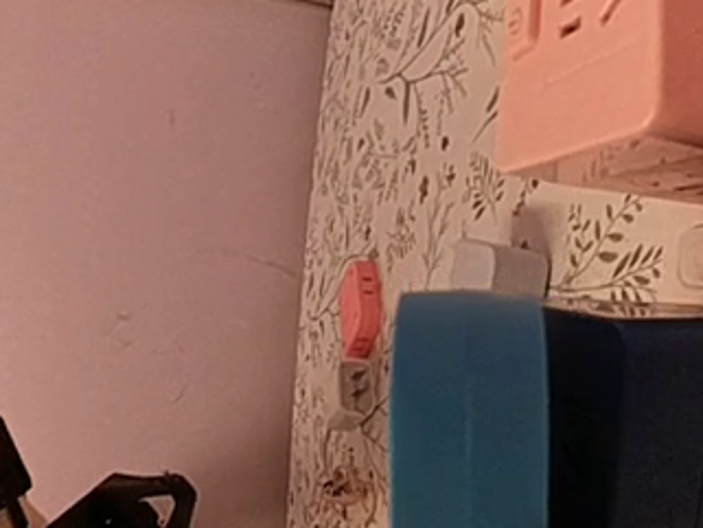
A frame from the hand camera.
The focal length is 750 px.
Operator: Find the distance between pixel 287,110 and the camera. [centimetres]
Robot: 93.1 centimetres
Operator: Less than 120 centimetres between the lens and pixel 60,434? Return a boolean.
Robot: true
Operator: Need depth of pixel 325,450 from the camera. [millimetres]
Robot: 659 millimetres
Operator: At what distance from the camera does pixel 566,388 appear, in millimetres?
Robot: 105 millimetres
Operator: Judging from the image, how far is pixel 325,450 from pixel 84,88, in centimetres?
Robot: 52.7 centimetres
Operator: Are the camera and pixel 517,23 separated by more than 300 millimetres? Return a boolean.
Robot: false
